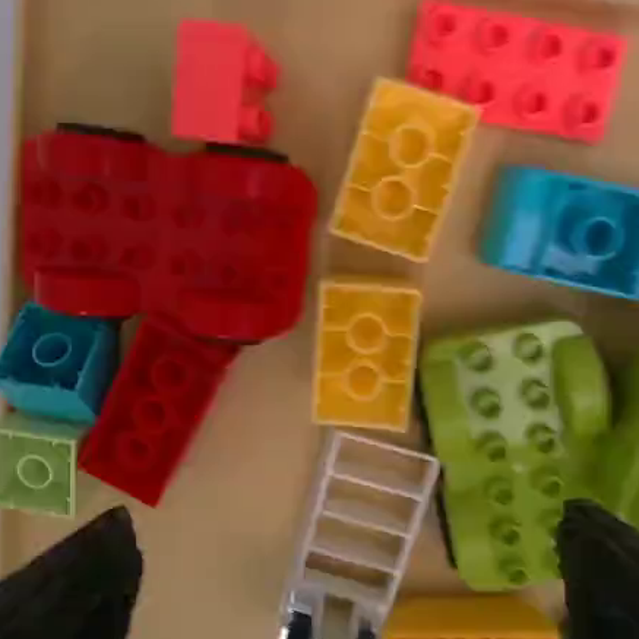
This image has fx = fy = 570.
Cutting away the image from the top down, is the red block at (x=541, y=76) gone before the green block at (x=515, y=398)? yes
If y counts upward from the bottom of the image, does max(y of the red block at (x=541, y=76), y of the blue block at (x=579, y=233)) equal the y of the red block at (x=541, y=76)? yes
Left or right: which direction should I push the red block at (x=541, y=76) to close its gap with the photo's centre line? left
